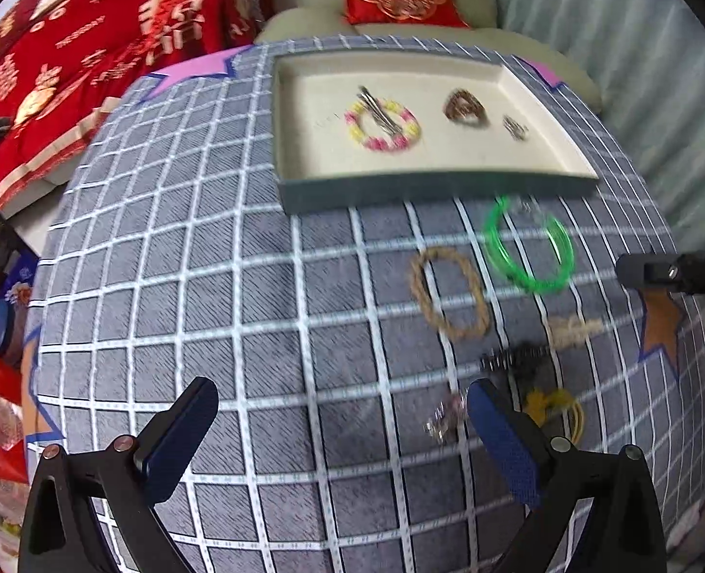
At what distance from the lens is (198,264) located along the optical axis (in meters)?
0.178

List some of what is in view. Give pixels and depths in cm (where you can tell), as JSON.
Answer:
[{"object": "red-covered sofa", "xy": [71, 49]}, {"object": "cream tray", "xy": [435, 187], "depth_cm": 18.9}, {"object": "pink-yellow bead bracelet", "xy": [381, 124]}, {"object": "woven brown ring", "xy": [450, 293]}, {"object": "small brooch", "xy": [515, 127], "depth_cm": 24.4}, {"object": "brown bead bracelet", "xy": [465, 107]}]

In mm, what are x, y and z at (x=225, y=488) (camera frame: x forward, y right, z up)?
(126, -69, -111)

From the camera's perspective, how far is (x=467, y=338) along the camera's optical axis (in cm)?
16.5

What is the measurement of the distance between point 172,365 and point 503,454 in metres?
0.174

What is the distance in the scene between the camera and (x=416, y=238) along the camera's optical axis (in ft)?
0.628

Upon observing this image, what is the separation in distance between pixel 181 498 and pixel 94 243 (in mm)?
211

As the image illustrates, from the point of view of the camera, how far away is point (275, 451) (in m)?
0.137

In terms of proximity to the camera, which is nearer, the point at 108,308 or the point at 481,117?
the point at 108,308

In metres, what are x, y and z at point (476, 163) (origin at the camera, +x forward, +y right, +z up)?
(0.222, 0.105, 0.103)

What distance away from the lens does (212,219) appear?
0.193m

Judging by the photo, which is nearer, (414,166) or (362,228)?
(362,228)

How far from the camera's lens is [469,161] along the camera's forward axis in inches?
8.74

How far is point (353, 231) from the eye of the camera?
0.192 meters

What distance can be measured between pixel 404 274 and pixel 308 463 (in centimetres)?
12.2

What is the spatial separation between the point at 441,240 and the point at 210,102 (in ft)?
0.935

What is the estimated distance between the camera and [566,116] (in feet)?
0.979

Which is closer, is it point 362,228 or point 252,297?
point 252,297
